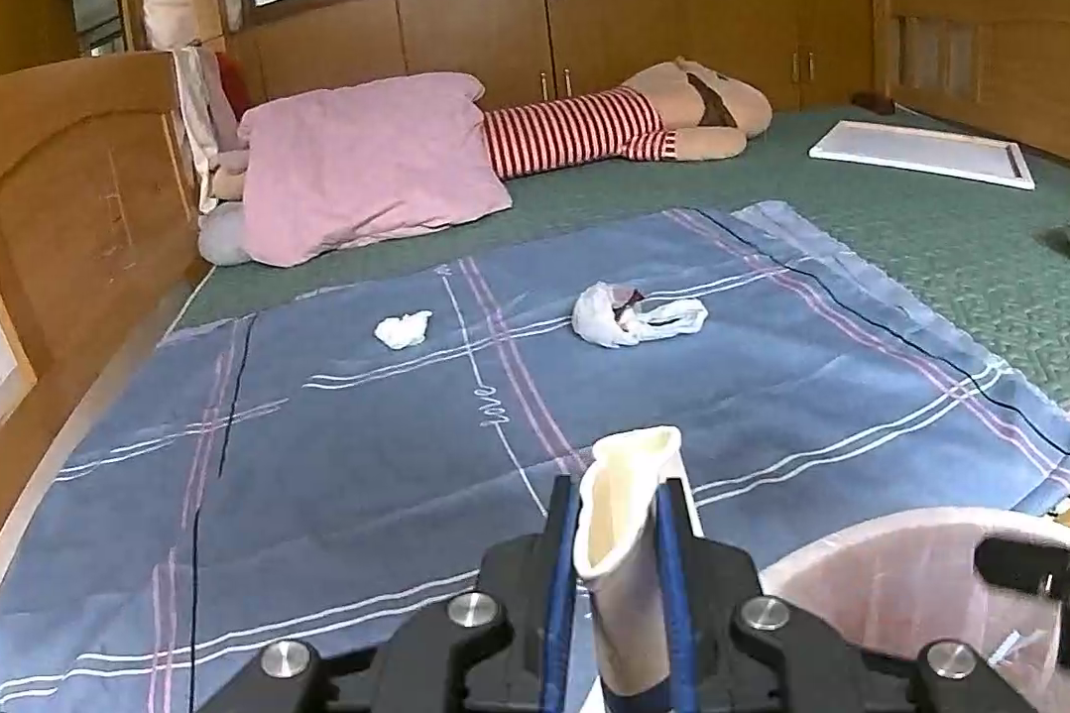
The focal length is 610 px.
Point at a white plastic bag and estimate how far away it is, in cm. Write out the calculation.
Location: (636, 316)
Edges: (572, 309), (698, 332)
Apparent size = sqrt((698 - 572)^2 + (332 - 309)^2) = 128 px
Actual size: about 12.9 cm
Distance from the camera = focal length * actual size / apparent size = 610 * 12.9 / 128 = 61.5 cm
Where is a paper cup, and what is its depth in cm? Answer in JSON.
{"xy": [630, 600], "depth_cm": 10.1}
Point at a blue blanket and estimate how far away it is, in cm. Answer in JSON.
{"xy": [343, 460], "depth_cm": 49.2}
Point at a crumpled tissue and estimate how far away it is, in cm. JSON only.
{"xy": [404, 329], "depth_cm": 64.4}
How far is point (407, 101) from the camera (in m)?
1.12
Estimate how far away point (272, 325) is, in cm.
74.1
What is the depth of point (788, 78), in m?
1.69
